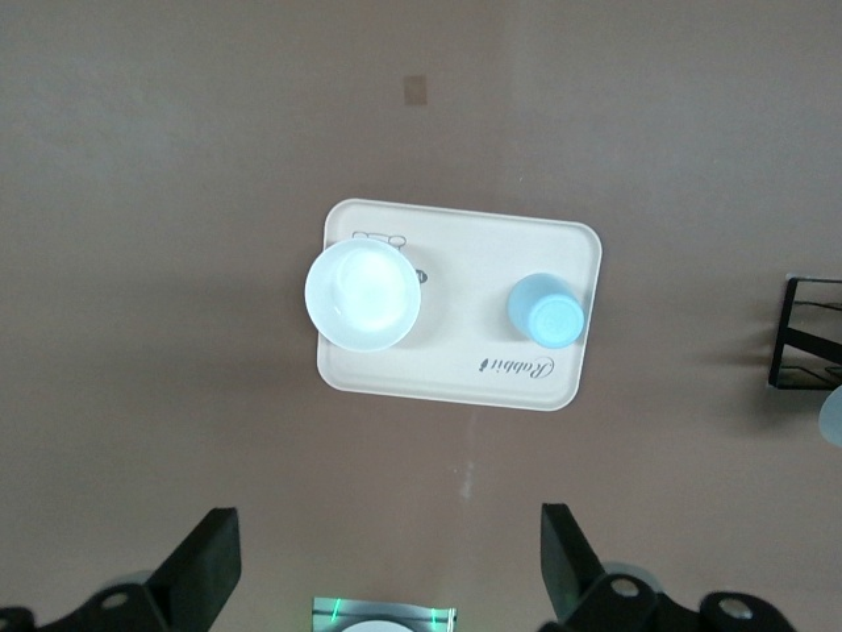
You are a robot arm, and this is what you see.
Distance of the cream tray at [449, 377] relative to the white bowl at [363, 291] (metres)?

0.143 m

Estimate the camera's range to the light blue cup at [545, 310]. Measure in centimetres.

48.9 cm

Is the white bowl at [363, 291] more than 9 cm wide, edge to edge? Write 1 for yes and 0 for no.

1

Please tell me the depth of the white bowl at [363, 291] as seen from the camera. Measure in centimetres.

56.0 cm

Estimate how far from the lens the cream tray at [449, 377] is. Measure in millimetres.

600 mm

